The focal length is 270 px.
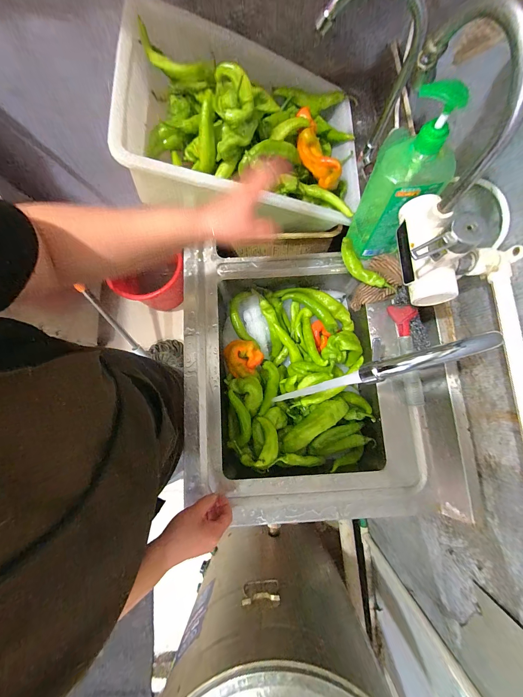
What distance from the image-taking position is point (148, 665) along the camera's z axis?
1.064 meters

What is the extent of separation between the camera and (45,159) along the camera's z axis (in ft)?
2.937

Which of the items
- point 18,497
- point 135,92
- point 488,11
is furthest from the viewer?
point 135,92

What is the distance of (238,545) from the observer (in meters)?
0.905

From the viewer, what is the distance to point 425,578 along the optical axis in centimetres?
65.9

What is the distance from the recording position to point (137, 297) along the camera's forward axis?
3.715 feet

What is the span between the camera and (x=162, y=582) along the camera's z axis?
4.186 ft

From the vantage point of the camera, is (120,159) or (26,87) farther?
(26,87)

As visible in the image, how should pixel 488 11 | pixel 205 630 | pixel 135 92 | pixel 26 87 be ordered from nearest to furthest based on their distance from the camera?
pixel 488 11 < pixel 135 92 < pixel 205 630 < pixel 26 87

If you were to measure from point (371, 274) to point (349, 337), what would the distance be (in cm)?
13.2

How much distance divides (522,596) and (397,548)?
17.82 inches

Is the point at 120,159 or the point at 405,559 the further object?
the point at 405,559

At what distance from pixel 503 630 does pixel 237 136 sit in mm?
924

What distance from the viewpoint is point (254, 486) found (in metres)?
0.509

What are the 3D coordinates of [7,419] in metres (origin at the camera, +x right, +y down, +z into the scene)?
(-0.167, 0.047, 0.181)

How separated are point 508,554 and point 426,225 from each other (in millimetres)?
511

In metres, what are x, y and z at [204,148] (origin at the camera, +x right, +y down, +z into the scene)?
(-0.111, -0.389, 0.532)

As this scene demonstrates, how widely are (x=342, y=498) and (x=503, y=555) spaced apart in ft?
0.815

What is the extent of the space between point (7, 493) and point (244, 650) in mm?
559

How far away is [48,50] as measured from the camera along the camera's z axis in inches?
25.34

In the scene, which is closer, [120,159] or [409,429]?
[120,159]

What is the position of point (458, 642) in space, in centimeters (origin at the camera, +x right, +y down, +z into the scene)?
(39.7, 59.2, 55.2)

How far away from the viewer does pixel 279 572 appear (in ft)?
2.303
